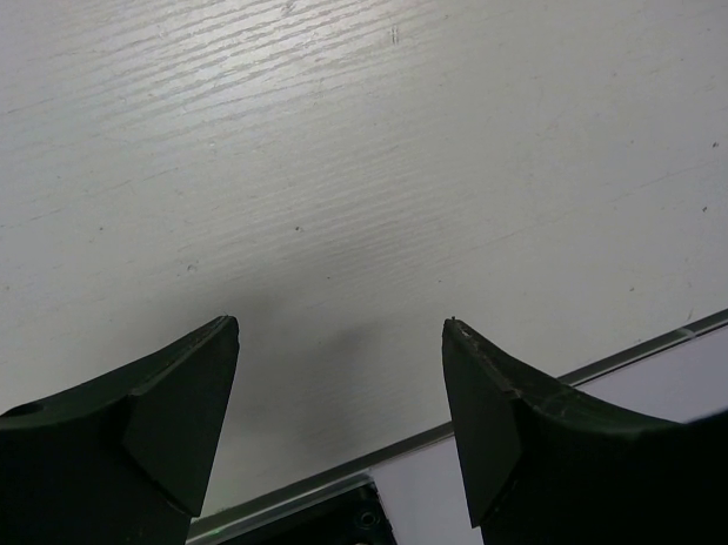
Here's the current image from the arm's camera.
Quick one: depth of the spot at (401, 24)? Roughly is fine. 8 inches
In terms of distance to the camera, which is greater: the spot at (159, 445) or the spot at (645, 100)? The spot at (645, 100)
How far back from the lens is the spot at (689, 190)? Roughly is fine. 10 inches
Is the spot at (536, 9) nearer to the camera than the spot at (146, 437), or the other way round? The spot at (146, 437)
